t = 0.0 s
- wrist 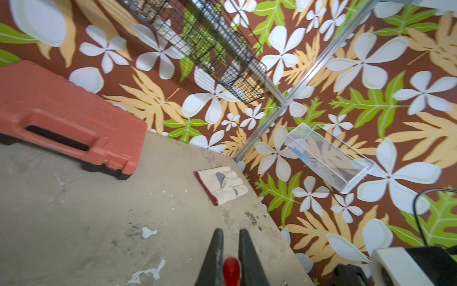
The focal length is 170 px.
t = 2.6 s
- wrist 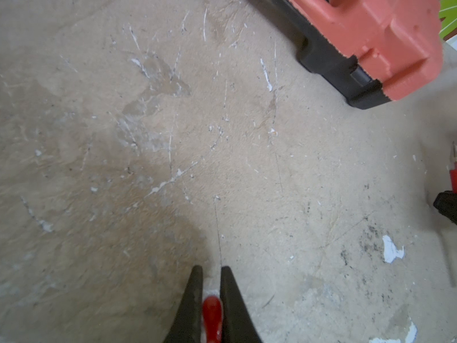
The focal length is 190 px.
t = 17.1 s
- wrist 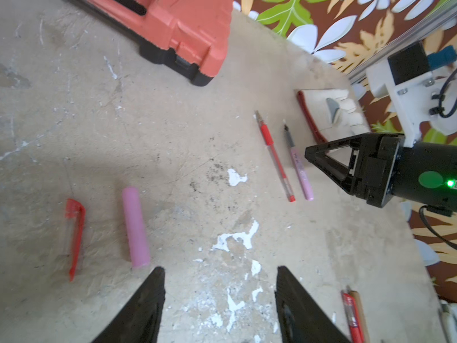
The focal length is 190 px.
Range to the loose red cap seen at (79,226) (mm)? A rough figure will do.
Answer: 138 millimetres or so.
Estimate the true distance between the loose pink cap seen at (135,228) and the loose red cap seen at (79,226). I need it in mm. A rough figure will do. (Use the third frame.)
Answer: Estimated: 39 millimetres.
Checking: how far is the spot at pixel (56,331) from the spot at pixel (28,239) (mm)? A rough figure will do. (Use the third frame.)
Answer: Approximately 57 millimetres.
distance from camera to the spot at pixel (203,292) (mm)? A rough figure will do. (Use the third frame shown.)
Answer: That's 176 millimetres.
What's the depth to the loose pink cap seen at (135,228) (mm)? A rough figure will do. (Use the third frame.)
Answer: I'd estimate 145 millimetres.
